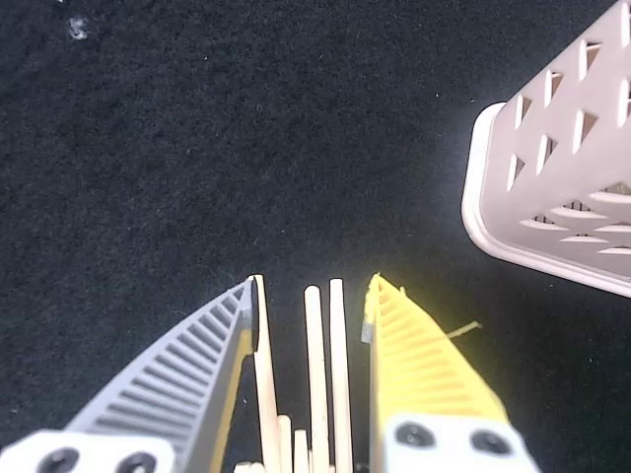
Input: What depth does the camera see the point at <372, 20> at?
Output: Approx. 20.7 cm
Input: So how far away from us is the point at <449, 258> in this picture?
Output: Approx. 18.1 cm
Input: Guess how far the point at <211, 324> is from the lens.
Output: Approx. 11.6 cm
Input: From the viewpoint of this shot, is the point at <74, 230> under 30 cm away? (yes/no)
Output: Yes
Input: need distance the point at <211, 324> to the point at <457, 446>
Output: Approx. 6.5 cm
